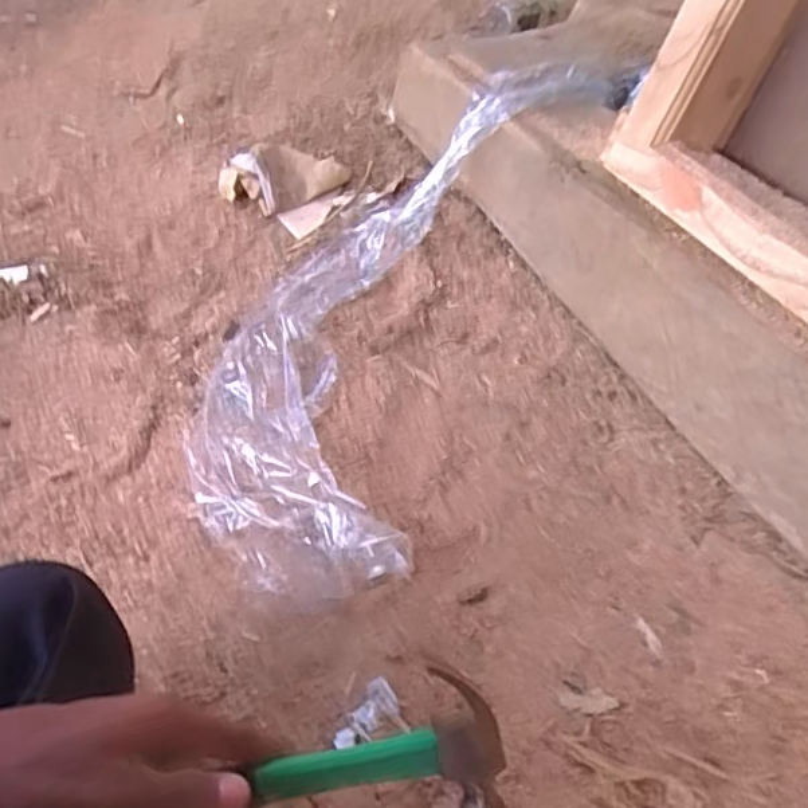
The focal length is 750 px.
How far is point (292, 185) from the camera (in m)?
1.00
